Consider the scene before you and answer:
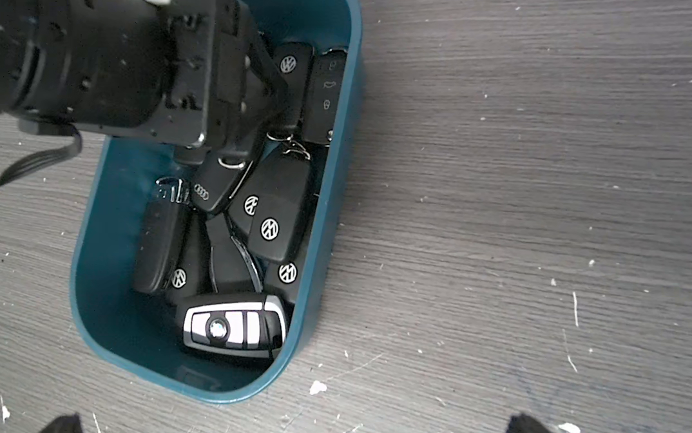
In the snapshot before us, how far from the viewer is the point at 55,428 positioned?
0.08 meters

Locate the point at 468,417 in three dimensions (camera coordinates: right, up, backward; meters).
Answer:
(0.067, -0.104, -0.256)

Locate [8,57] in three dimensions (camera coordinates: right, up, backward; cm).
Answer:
(-10.5, 4.6, -12.3)

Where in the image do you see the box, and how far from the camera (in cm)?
[88, 268], 26.8 cm

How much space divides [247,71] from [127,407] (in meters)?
0.26

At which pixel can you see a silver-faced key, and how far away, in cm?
[235, 329], 27.0 cm

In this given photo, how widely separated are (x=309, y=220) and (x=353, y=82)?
0.298 feet

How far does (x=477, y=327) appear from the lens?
261 mm

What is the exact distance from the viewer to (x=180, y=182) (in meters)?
0.30

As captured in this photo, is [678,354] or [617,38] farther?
[617,38]

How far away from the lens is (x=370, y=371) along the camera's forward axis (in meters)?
0.28

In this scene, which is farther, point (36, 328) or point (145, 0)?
point (36, 328)

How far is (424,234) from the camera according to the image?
27.7cm

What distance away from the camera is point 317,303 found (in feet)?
0.87

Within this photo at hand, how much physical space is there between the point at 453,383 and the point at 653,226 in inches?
5.21

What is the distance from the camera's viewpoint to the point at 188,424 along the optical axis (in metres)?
0.31

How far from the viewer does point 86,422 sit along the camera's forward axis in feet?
1.10

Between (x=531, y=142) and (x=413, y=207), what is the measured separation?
78 mm

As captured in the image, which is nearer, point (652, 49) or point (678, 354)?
point (678, 354)
